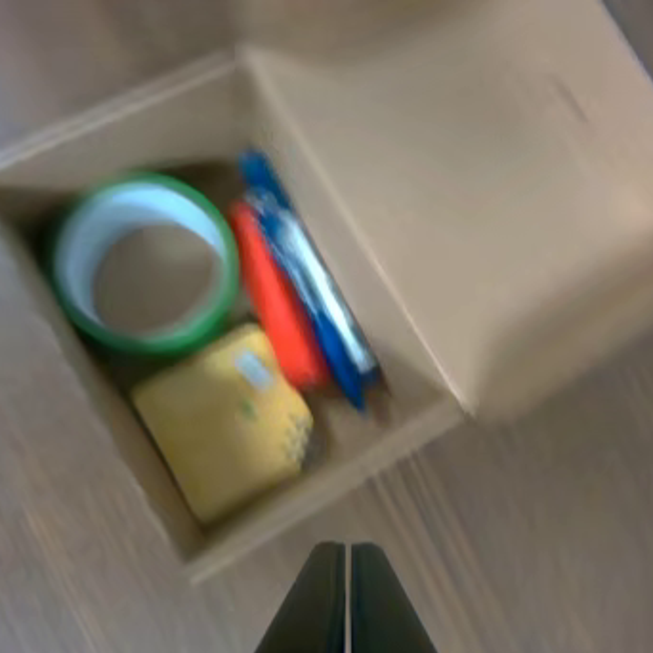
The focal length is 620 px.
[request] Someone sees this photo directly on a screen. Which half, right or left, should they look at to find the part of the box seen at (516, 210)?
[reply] Right.
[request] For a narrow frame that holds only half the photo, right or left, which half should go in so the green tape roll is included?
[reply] Left.
